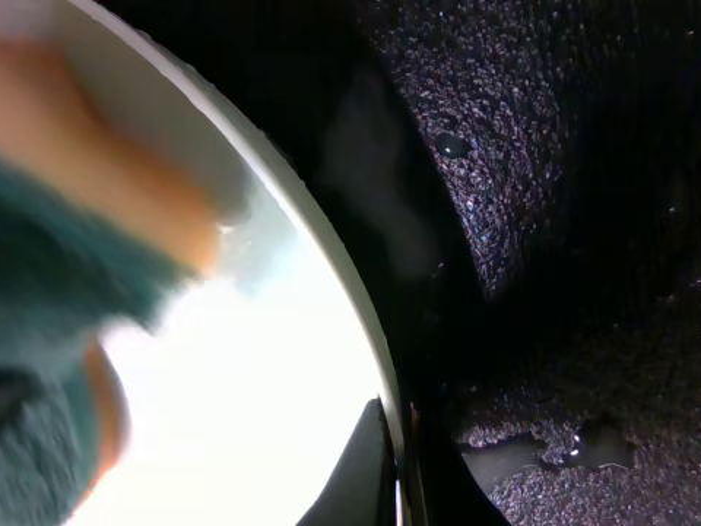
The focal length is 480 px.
* **the point at (x=187, y=79) z-depth (cm):** 8.5
* **the point at (x=275, y=81) distance from lens (cm):** 8.4
* **the point at (x=139, y=82) camera depth (cm):** 8.9
